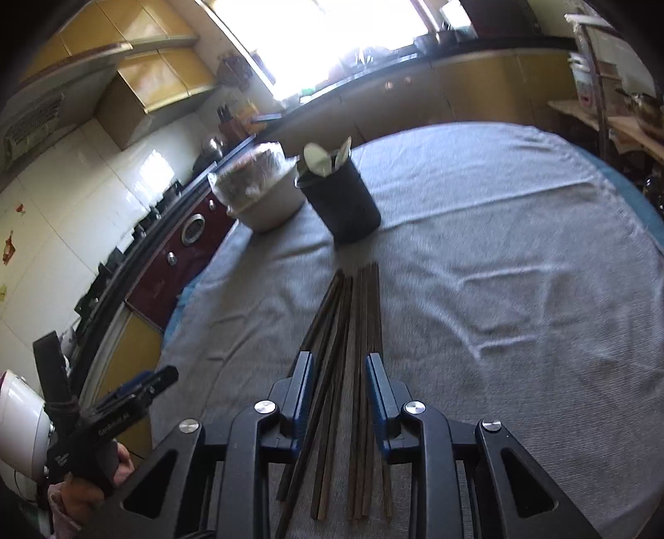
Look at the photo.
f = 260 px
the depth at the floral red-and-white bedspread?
I don't see any floral red-and-white bedspread in this image.
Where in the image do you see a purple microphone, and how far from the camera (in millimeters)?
I can't find the purple microphone in this picture.
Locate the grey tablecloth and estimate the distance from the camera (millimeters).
(498, 249), 211 mm
